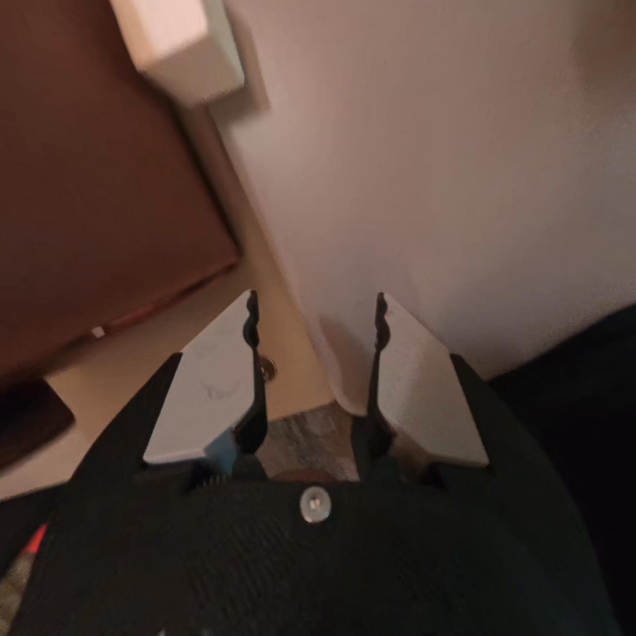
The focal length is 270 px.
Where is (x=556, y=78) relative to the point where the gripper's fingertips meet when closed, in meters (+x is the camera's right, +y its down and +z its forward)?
(0.147, -0.132, 0.011)

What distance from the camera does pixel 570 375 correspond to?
187mm

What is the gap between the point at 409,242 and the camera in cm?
20.2

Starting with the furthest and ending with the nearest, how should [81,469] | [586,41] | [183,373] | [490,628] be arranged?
1. [586,41]
2. [183,373]
3. [81,469]
4. [490,628]

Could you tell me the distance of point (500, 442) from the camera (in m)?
0.064

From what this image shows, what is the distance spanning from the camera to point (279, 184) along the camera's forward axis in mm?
203

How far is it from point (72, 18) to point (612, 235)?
34.9 centimetres

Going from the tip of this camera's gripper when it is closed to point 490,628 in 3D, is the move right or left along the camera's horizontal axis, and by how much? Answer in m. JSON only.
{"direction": "right", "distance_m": 0.024}

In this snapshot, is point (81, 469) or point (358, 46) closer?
point (81, 469)

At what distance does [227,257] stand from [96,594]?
8.17 inches

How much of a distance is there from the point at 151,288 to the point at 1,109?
3.18 inches

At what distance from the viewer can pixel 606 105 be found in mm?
164

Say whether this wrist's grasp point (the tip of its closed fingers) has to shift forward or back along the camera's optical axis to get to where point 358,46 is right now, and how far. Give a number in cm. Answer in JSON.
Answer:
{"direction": "forward", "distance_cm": 2.0}

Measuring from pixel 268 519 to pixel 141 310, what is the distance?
17.0 cm

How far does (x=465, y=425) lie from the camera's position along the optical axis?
0.068 m

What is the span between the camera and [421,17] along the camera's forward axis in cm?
16.4

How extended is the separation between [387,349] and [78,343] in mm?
153

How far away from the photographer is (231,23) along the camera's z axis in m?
0.178

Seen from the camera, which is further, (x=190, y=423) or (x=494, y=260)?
(x=494, y=260)

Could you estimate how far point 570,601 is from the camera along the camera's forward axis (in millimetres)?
42

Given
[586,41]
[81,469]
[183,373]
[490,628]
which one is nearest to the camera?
[490,628]

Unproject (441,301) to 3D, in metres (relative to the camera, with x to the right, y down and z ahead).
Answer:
(0.098, -0.013, 0.211)

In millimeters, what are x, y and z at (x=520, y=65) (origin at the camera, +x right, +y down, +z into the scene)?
(125, -155, 164)

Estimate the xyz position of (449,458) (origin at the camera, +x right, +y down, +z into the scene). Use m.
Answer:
(0.030, 0.032, 0.061)

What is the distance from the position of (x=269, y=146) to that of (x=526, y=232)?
19.5 cm

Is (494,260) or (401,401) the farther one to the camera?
(494,260)

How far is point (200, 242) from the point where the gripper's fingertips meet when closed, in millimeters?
99
